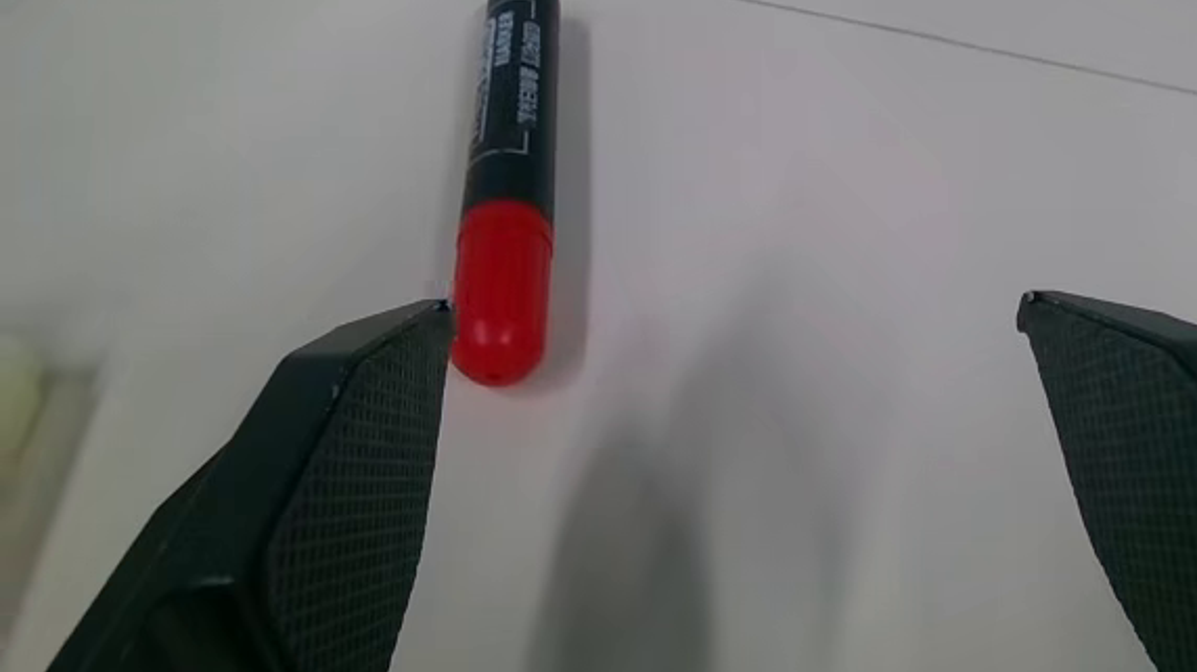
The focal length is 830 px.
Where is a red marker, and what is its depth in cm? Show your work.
Location: (505, 239)
Edges: (468, 175), (553, 181)
Apparent size = sqrt((553 - 468)^2 + (181 - 175)^2) = 85 px
True size ≈ 1.7 cm
Distance from the camera = focal length * true size / apparent size = 830 * 1.7 / 85 = 16.6 cm
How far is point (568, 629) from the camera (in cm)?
12.6
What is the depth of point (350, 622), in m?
0.068
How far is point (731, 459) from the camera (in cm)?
14.7
